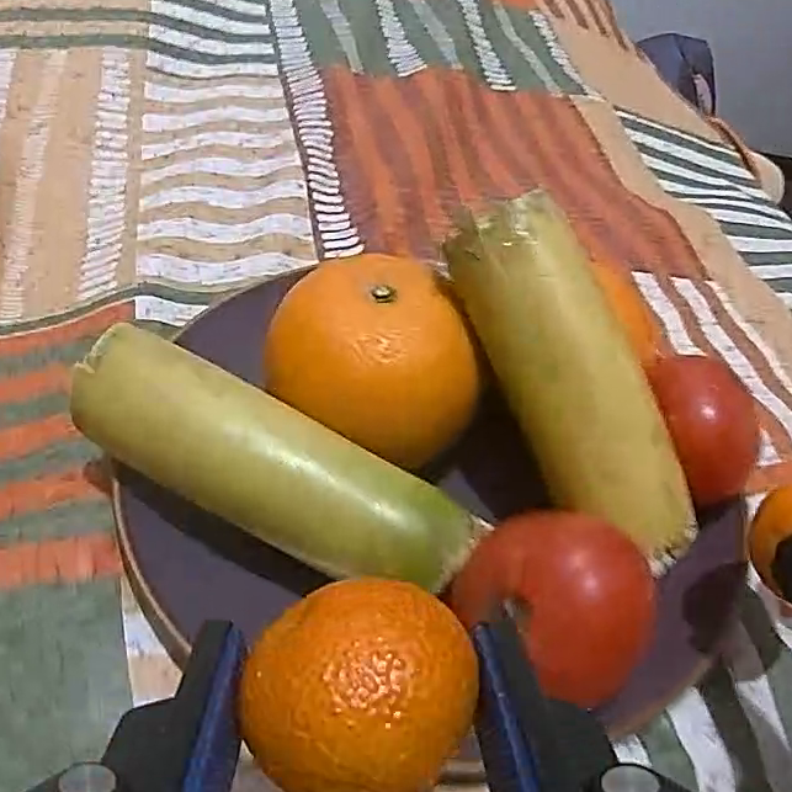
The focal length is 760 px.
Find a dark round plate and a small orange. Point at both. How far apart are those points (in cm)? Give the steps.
Dark round plate: at (192, 568), depth: about 19.2 cm
Small orange: at (357, 690), depth: about 10.0 cm
Offset in the image plane: about 4.4 cm
Depth offset = 19.2 - 10.0 = 9.2 cm
Total distance = sqrt(offset in the image plane^2 + depth offset^2) = sqrt(4.4^2 + 9.2^2) = 10.2 cm
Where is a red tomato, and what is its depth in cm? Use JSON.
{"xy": [577, 585], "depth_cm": 15.6}
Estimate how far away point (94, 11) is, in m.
0.360
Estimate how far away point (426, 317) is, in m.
0.206
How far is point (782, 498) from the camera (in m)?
0.164
